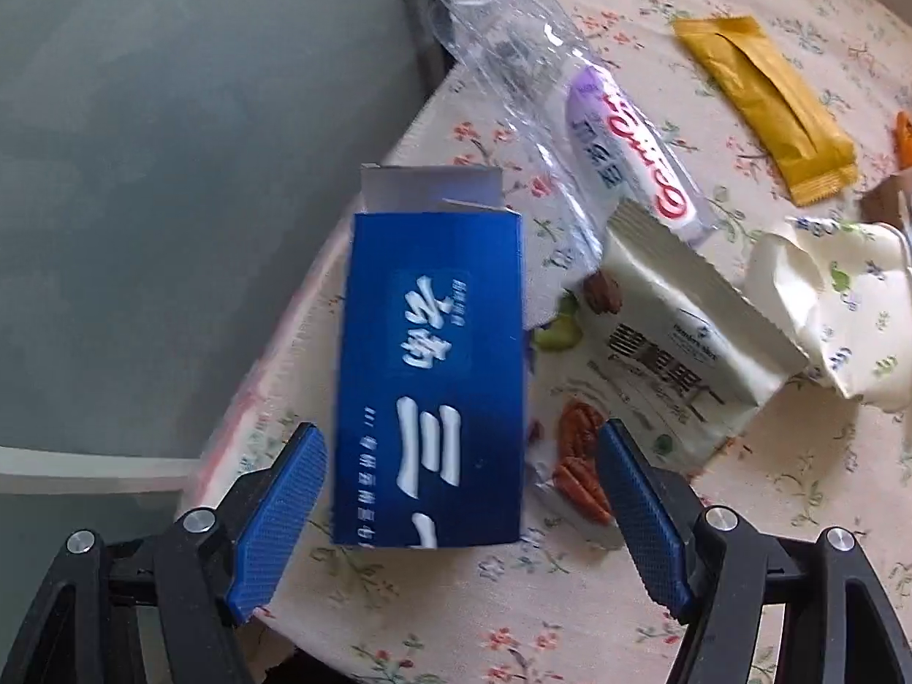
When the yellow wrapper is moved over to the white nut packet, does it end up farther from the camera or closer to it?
closer
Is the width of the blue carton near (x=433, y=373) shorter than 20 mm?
nope
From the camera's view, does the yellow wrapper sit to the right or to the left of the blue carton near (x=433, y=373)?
right
